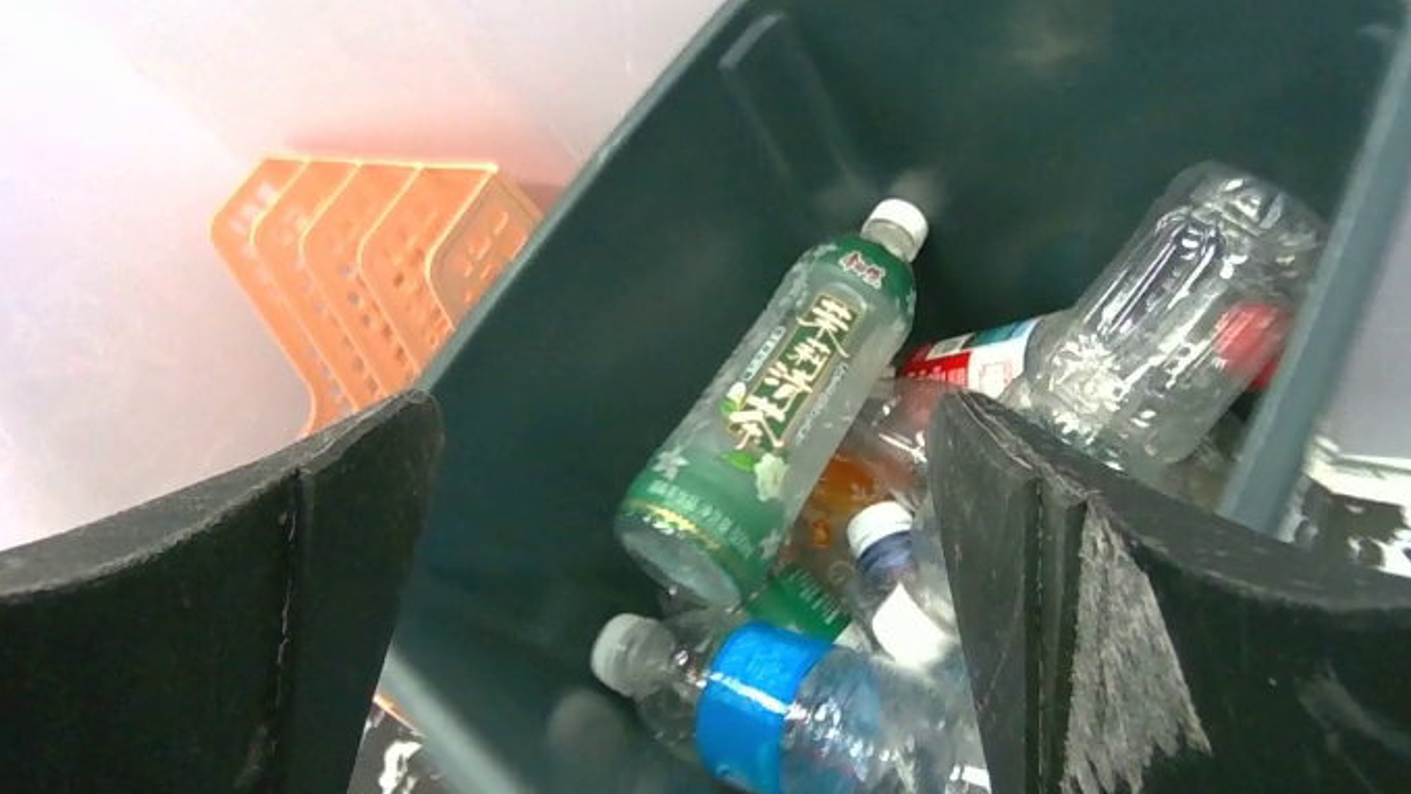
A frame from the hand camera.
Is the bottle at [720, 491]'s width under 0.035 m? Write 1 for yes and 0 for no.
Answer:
0
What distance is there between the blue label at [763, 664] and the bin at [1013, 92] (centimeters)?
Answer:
24.1
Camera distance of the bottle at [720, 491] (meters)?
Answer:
0.346
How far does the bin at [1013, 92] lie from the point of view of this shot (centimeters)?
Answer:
36.0
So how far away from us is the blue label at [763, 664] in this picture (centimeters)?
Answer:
32.9
